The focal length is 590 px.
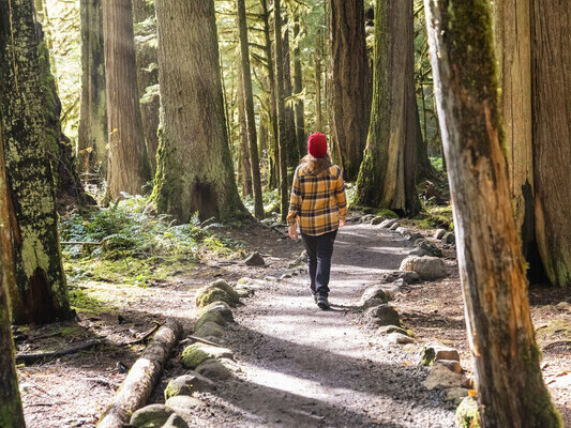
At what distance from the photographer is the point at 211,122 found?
1199cm

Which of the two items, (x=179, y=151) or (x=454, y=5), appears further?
(x=179, y=151)

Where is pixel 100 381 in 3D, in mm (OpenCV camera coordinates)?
(-1459, 1322, 4744)

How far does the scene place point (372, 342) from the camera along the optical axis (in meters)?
5.47

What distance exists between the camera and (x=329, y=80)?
19.0 meters

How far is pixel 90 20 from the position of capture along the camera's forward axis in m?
17.2

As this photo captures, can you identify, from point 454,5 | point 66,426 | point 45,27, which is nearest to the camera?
point 454,5

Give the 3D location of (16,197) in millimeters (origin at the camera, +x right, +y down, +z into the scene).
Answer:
(-2562, -158, 5779)

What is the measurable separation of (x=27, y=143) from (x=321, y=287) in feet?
11.4

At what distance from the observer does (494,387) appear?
294cm

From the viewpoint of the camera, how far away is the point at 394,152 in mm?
14054

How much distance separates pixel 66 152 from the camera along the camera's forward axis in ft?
35.6

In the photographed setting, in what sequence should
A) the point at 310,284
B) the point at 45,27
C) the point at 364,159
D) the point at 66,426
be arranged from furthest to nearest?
the point at 45,27 > the point at 364,159 > the point at 310,284 > the point at 66,426

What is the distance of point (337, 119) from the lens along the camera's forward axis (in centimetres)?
1841

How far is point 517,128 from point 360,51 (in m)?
12.5

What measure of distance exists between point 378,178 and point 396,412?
10.7 meters

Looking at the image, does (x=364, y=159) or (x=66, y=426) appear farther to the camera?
(x=364, y=159)

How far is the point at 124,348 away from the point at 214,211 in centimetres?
658

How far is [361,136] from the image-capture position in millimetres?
18344

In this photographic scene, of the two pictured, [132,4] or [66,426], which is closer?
[66,426]

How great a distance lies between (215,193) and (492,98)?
960 cm

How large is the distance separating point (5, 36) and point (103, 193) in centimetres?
951

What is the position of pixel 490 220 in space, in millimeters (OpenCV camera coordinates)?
(971, 33, 2767)
